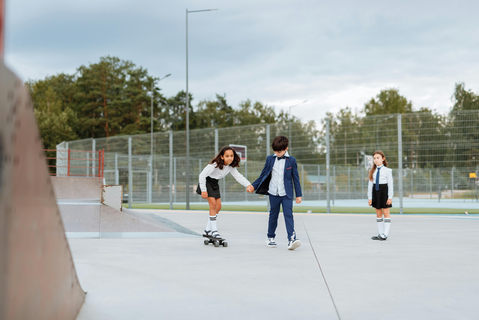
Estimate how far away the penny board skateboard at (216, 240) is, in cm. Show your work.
Edges: (204, 240), (227, 245)
True size ≈ 36.0 cm
Size in pixels = sqrt((227 - 204)^2 + (245 - 240)^2) = 24 px
Focal length ≈ 420 px
Depth = focal length * true size / size in pixels = 420 * 36.0 / 24 = 630.0 cm
